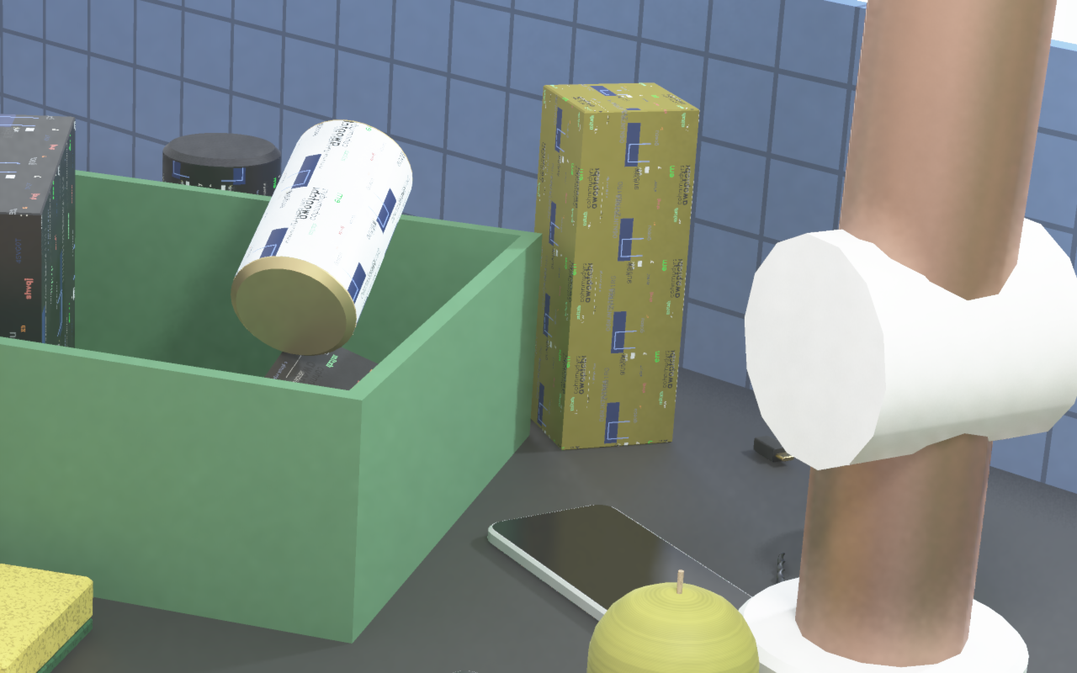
At what distance from the camera does the can near (x=322, y=238) appear? Roughly is fine. Answer: 4 ft.
For this image, determine the depth of the box near (x=612, y=262). Roughly is fine. Answer: 5 ft.
Which is closer to where the photo was taken from, point (x=677, y=628) or the plug near (x=771, y=449)? Answer: Point (x=677, y=628).
Okay, point (x=438, y=282) versus point (x=263, y=551): which one's closer to the camera? Answer: Point (x=263, y=551).
Which lies at a shorter distance from the camera: point (x=569, y=580) or point (x=311, y=121)? Answer: Point (x=569, y=580).
Depth reading at point (x=470, y=305)? Roughly is fine. Answer: 4 ft.
Calculate the distance from the plug near (x=771, y=449) to the can near (x=322, y=238). Roughly is fine. Answer: 1 ft.
